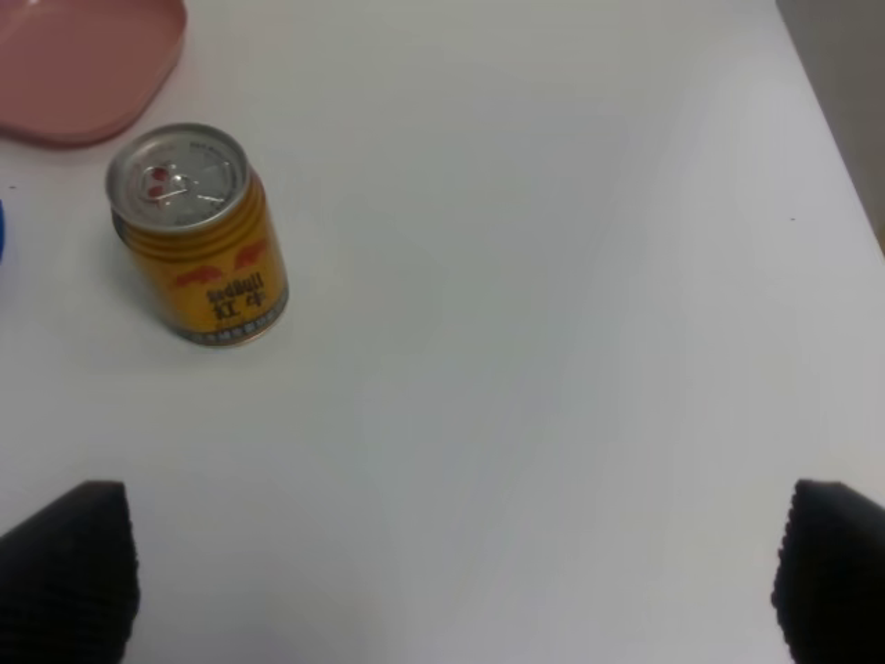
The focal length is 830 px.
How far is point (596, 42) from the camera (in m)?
0.541
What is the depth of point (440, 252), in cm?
45.0
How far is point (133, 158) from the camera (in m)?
0.363
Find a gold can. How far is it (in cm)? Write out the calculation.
Position in the image: (206, 235)
Opposite edges: (148, 133), (258, 333)
Span in pixels = sqrt((258 - 148)**2 + (333 - 133)**2) = 228 px
True span ~ 10.6 cm
Distance = focal length * true span / span in pixels = 830 * 10.6 / 228 = 38.6 cm
